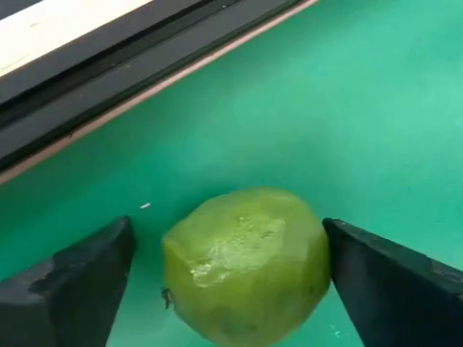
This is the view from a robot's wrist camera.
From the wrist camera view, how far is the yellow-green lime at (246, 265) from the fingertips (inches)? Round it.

1

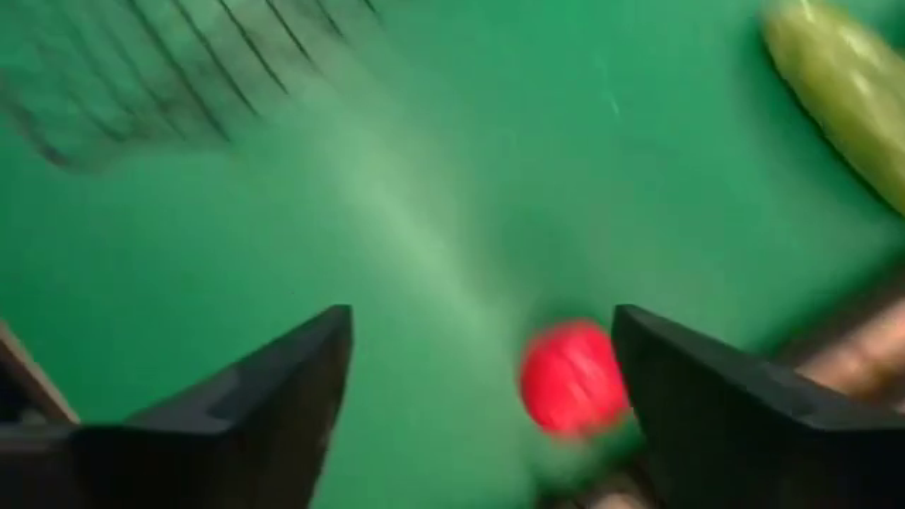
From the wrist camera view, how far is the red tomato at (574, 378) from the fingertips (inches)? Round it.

8

